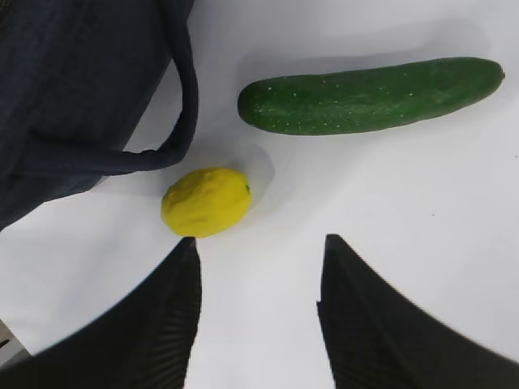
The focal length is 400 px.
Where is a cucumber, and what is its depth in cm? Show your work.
Location: (384, 97)
Edge pixels: (239, 114), (500, 84)
Apparent size = √((500 − 239)² + (114 − 84)²) = 263 px
True size ≈ 17.1 cm
Distance from the camera = focal length × true size ÷ apparent size = 400 × 17.1 ÷ 263 = 26.0 cm
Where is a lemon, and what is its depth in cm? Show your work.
Location: (209, 198)
Edge pixels: (161, 215), (249, 189)
Apparent size = √((249 − 161)² + (215 − 189)²) = 92 px
True size ≈ 6.4 cm
Distance from the camera = focal length × true size ÷ apparent size = 400 × 6.4 ÷ 92 = 27.8 cm
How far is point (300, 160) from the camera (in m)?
0.308
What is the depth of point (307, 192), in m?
0.305
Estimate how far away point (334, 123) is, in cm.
26.7
